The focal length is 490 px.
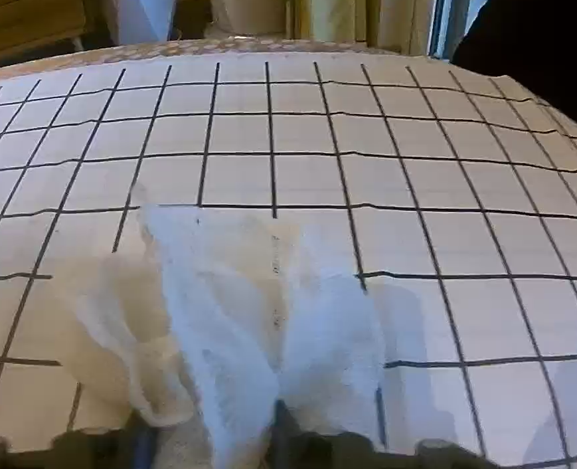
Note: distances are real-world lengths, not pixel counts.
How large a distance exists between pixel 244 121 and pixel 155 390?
22.7cm

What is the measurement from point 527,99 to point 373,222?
0.230 meters

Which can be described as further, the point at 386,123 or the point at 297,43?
the point at 297,43

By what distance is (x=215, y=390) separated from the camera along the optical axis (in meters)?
0.113

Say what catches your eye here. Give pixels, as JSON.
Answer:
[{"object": "cloth", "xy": [225, 320]}]

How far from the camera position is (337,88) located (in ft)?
1.156

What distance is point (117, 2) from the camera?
1375 millimetres

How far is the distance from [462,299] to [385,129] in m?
0.141

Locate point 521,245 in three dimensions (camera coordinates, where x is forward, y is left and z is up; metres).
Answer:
(0.241, -0.124, -0.003)

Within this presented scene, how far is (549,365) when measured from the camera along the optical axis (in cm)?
18.8

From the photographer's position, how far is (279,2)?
146.9 cm

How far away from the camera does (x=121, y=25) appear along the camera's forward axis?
56.88 inches

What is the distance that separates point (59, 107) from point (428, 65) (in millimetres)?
301

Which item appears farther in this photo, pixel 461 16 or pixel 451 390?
pixel 461 16

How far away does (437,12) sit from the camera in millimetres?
1303

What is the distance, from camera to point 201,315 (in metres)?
0.124

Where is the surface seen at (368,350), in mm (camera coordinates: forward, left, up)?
(150, -26, -35)

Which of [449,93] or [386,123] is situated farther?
[449,93]
